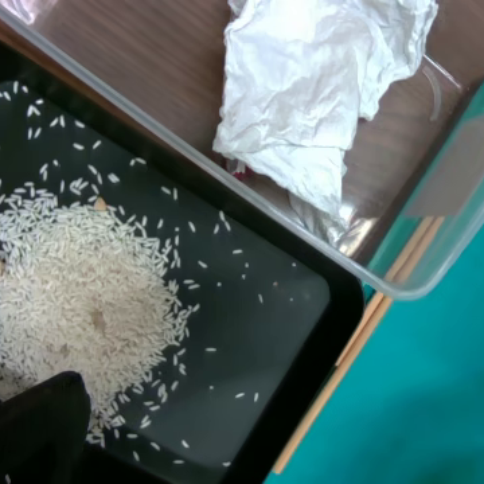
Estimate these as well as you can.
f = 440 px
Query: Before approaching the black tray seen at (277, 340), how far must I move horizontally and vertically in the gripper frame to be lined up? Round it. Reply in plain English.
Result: In gripper coordinates, pointing the fingers straight at the black tray seen at (277, 340) calls for a shift of 0.02 m to the left and 0.11 m down.
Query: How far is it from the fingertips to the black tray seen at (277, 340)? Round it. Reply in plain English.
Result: The Euclidean distance from the gripper fingertips to the black tray is 0.20 m.
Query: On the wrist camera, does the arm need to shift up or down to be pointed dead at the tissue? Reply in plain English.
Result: In the gripper's camera frame, the direction toward the tissue is up.
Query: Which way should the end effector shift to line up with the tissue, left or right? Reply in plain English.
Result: In the photo, the tissue is found to the right of the gripper.
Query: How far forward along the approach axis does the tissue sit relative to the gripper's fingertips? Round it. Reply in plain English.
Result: The forward distance from the fingertips along the gripper's axis to the tissue is 0.20 m.
